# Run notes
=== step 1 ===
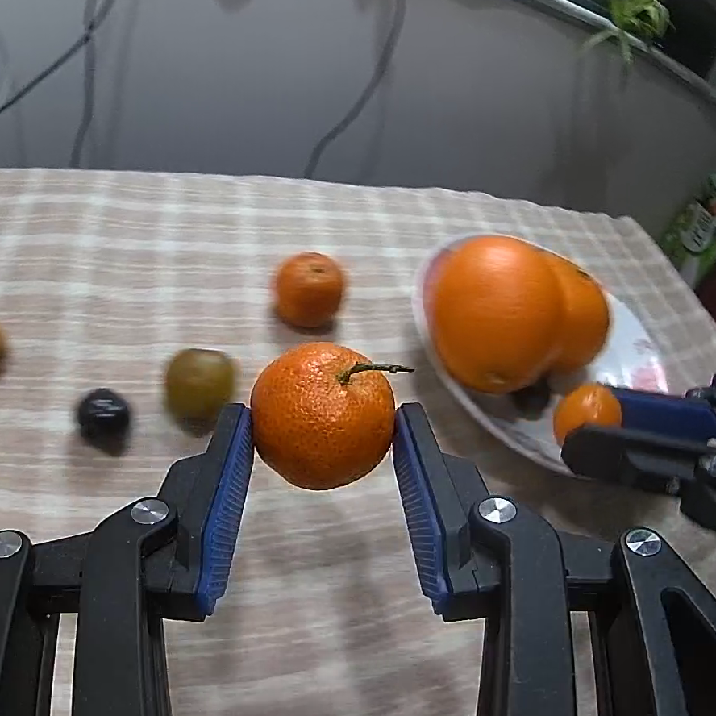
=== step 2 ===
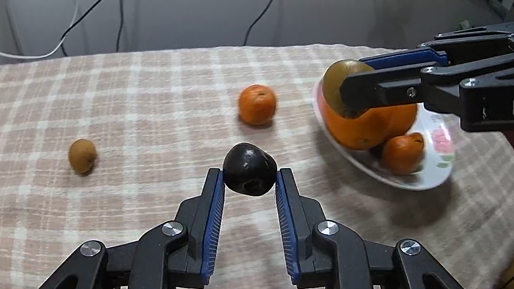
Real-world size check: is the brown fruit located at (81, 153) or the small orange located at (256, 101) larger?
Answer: small orange
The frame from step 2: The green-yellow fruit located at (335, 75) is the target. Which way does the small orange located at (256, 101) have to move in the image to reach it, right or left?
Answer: right
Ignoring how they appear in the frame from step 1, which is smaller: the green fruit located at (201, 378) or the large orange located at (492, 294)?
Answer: green fruit
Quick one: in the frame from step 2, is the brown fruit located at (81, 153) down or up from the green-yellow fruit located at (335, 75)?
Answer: down
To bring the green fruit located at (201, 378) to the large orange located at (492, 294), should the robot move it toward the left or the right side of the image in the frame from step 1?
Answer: right
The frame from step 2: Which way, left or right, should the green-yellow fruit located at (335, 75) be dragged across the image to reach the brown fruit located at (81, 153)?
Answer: left
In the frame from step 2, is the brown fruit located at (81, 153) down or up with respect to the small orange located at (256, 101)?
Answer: down
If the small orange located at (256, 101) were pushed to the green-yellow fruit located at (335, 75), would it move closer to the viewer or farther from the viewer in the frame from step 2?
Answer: closer
